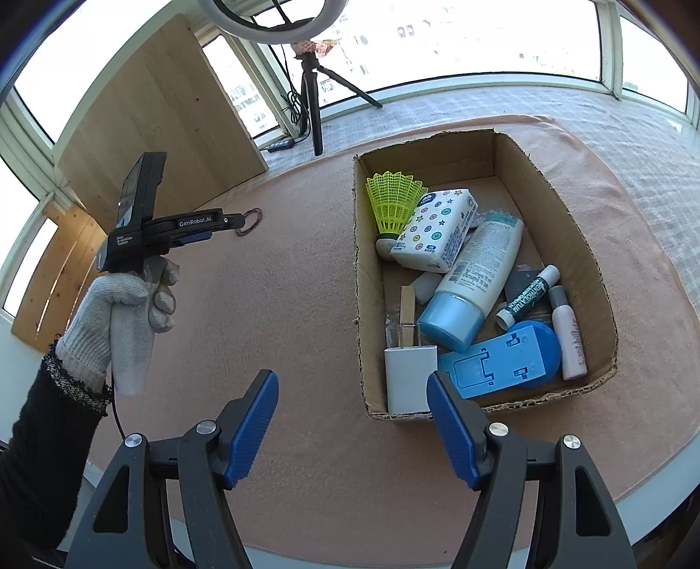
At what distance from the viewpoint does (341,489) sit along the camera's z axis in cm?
18.1

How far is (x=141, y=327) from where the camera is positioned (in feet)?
0.686

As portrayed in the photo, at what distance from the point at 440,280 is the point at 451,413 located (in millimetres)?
155

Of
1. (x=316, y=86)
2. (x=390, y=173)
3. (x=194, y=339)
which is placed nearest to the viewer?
(x=390, y=173)

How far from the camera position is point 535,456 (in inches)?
2.37

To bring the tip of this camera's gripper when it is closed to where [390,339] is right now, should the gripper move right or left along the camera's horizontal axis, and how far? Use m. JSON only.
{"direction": "right", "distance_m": 0.031}

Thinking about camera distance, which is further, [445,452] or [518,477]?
[445,452]

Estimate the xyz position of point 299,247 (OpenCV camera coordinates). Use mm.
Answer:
(-62, -68, 319)

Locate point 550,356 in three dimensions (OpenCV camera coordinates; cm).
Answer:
(14.0, 3.7, 14.9)

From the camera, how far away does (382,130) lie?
0.405m

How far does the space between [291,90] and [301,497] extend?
63.3cm

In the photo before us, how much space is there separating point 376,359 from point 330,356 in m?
0.069

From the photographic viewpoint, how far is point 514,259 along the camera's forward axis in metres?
0.194

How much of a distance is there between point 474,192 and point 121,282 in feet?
1.230

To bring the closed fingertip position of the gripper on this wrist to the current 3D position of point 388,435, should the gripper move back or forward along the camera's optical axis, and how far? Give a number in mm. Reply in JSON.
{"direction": "forward", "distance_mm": 62}

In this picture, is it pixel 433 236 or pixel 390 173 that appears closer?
pixel 433 236

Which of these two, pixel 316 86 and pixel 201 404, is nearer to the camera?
pixel 201 404

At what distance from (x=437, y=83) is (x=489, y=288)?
53.6 centimetres

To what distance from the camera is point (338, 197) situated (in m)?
0.340

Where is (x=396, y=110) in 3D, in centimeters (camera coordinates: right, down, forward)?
(8.8, -37.7, 42.4)

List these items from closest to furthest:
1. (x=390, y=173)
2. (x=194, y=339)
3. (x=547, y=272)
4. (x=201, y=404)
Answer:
(x=547, y=272)
(x=390, y=173)
(x=201, y=404)
(x=194, y=339)

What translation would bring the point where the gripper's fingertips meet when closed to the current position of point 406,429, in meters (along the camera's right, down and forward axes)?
(0.041, 0.060, 0.060)

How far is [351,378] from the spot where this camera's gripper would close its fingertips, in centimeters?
9.9

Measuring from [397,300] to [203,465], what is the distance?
205mm

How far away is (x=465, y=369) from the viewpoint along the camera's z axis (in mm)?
177

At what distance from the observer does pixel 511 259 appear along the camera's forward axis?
191 mm

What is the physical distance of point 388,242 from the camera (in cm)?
23.7
